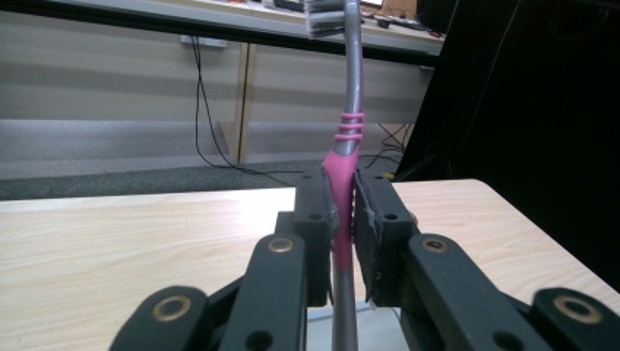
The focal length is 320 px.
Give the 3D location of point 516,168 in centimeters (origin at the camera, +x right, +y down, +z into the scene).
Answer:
(77.3, -2.2, 116.5)

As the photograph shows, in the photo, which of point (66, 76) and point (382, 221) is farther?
point (66, 76)

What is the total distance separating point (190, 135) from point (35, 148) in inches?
24.96

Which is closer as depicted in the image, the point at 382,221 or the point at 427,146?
the point at 382,221

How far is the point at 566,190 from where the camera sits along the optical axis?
1031mm

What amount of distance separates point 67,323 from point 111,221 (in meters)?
0.123

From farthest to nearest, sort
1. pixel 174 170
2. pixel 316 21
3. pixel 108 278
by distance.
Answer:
pixel 174 170 → pixel 108 278 → pixel 316 21

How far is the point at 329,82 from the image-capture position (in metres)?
1.562

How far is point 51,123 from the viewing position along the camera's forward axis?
1328mm

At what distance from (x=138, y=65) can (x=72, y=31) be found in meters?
0.214

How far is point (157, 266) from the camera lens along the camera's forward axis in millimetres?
330

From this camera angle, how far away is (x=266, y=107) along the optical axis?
1.519 metres

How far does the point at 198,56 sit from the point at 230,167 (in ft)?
1.803

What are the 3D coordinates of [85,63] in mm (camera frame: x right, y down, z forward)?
(-808, -403, 1137)

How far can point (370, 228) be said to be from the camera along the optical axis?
0.267 feet

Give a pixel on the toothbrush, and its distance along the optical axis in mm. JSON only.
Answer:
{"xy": [344, 183], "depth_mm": 108}

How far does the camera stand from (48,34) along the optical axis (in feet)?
3.450

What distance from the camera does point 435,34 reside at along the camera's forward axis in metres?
1.658
